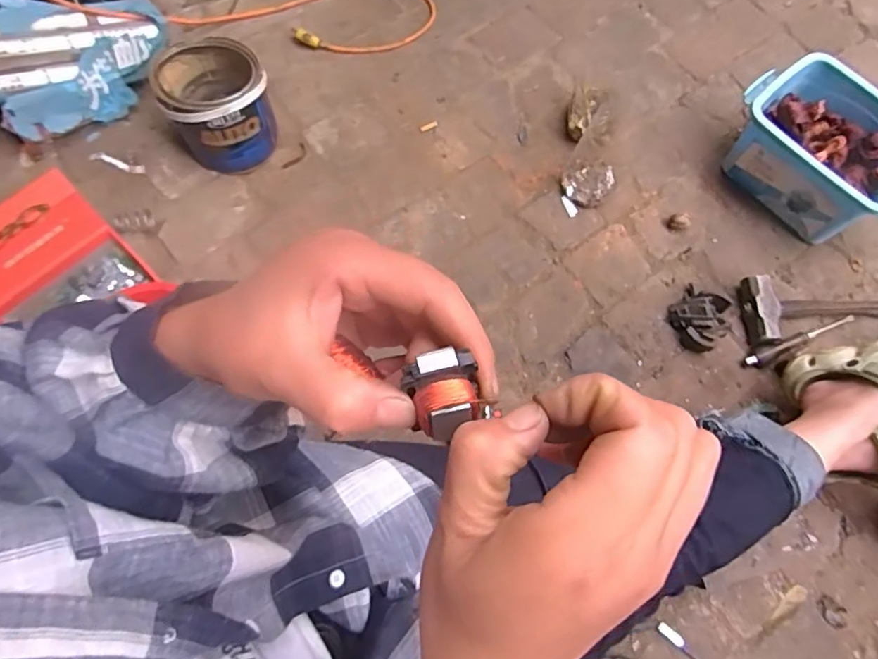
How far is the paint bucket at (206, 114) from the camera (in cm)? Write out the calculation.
Endpoints: (213, 37), (214, 171)
Actual size ≈ 22.3 cm
Size in the image = √((214 − 213)² + (171 − 37)²) = 134 px
Focal length ≈ 560 px
Distance = focal length × actual size ÷ size in the image = 560 × 22.3 ÷ 134 = 93.2 cm
